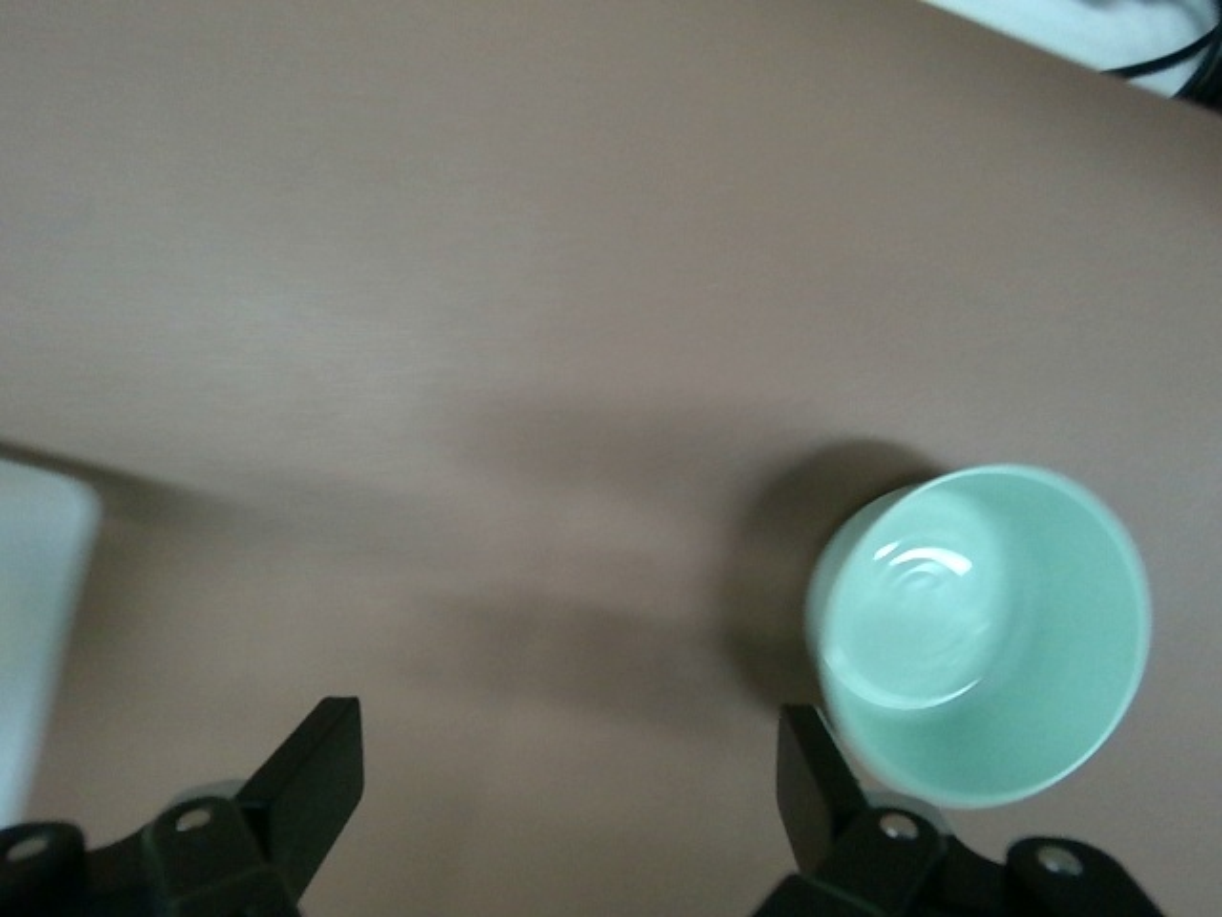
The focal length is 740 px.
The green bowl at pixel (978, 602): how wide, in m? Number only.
0.122
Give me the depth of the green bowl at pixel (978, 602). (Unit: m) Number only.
0.301
